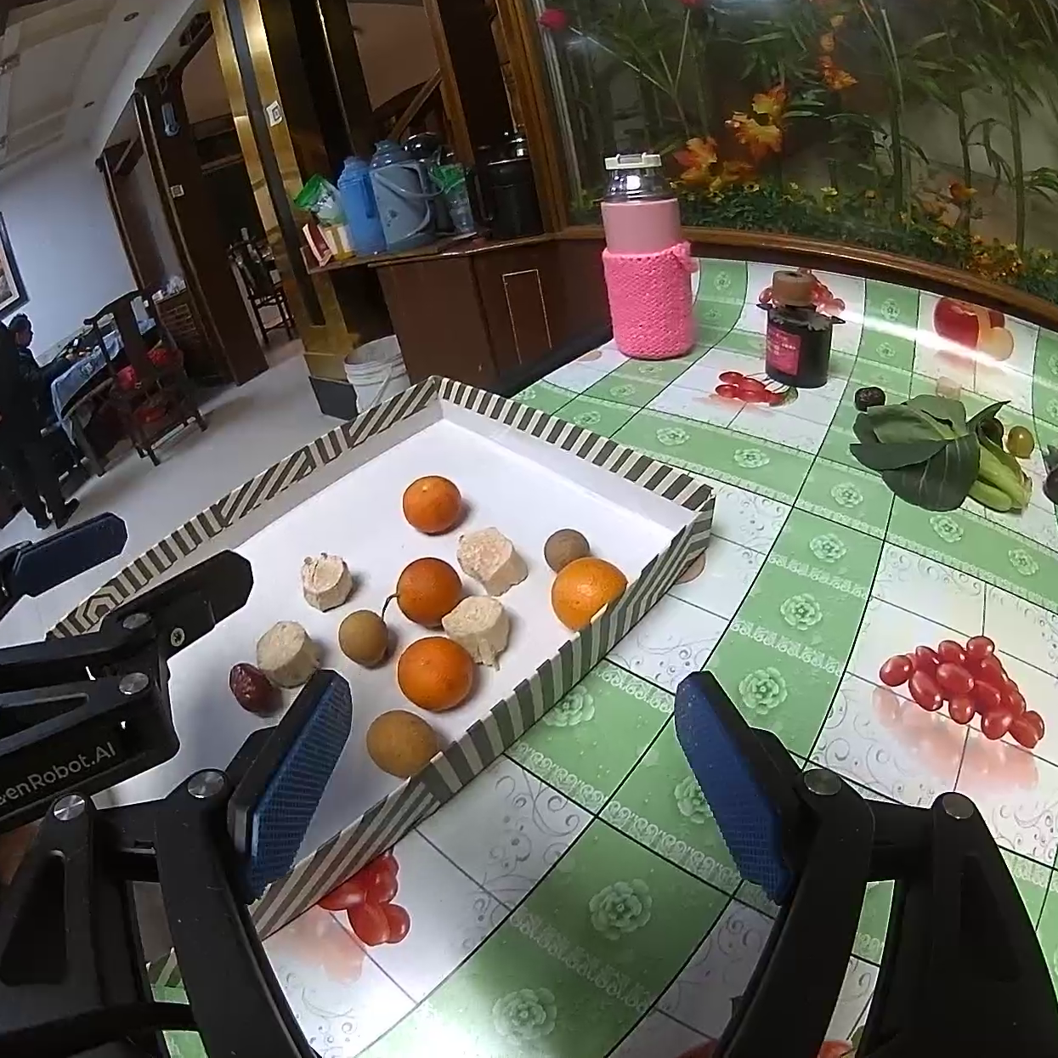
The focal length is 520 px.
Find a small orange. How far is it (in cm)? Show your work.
Pixel: (432, 503)
Edges: (402, 504), (461, 504)
Span in pixels = 461 - 402 = 59 px
Real span ≈ 3.2 cm
Distance from the camera = focal length × real span / span in pixels = 520 × 3.2 / 59 = 28.2 cm
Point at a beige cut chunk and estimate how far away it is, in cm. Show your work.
Pixel: (489, 557)
Edges: (471, 533), (509, 588)
Span in pixels = √((509 - 471)² + (588 - 533)²) = 67 px
Real span ≈ 3.3 cm
Distance from the camera = focal length × real span / span in pixels = 520 × 3.3 / 67 = 25.6 cm
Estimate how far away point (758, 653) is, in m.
0.202
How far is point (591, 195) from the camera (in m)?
1.178
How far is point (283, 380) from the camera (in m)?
2.988
